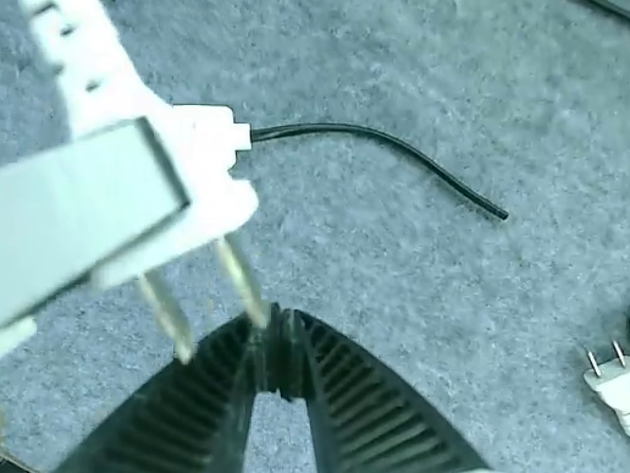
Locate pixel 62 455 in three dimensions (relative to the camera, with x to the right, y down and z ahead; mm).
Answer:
(-124, 108, 277)

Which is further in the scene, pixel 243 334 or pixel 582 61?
pixel 582 61

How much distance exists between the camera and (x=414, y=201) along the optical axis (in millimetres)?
257

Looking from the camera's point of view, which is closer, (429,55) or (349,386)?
(349,386)

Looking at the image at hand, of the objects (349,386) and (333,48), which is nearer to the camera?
(349,386)

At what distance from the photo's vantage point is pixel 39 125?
0.821 feet

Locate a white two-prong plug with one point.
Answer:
[214, 172]

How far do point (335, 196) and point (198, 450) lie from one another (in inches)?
7.12

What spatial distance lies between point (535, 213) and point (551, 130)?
0.128 ft

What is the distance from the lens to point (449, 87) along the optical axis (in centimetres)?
25.0

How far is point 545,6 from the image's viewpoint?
9.67 inches

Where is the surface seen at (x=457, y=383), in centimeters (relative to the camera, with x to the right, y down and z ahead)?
(7.0, 7.2, 27.2)

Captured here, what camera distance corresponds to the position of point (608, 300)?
0.266 meters

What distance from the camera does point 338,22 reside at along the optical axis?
0.245 meters

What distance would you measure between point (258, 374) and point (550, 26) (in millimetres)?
218

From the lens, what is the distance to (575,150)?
0.835ft

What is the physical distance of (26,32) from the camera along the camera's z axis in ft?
0.800

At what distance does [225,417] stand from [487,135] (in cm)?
20.2
